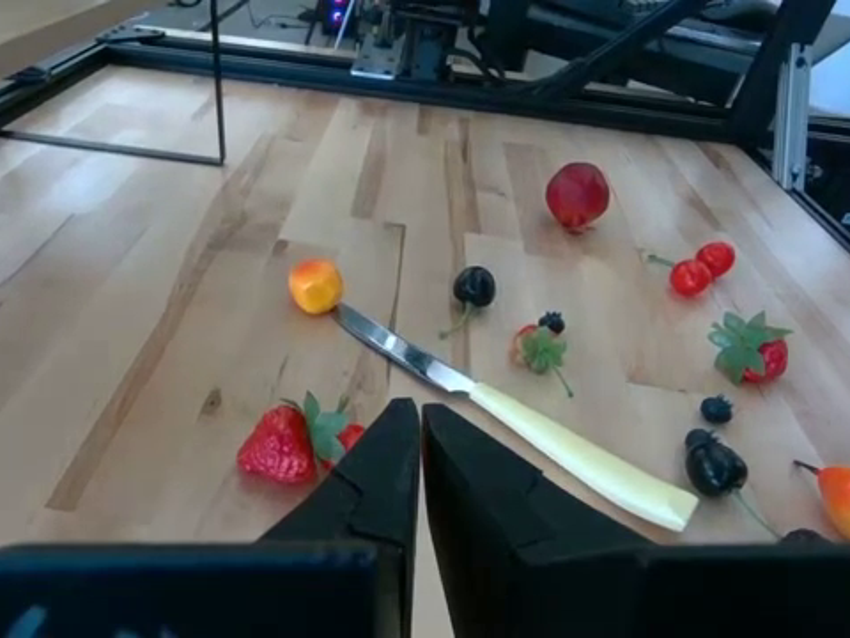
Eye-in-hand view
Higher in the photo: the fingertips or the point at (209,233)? In the photo, the point at (209,233) appears higher than the fingertips.
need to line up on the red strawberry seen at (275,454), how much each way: 49 mm left and 75 mm down in the gripper's own frame.
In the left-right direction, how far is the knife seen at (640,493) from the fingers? It comes to 107 mm right.
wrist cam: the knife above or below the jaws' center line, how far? Moving 97 mm down aligns it.
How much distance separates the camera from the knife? Looks like 245 mm.
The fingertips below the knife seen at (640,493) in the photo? No.
